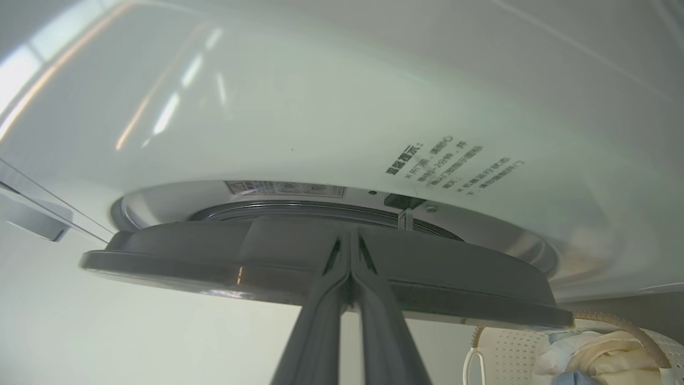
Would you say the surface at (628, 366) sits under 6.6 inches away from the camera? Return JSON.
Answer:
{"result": false}
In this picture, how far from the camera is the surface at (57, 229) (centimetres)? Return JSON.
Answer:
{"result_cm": 25}
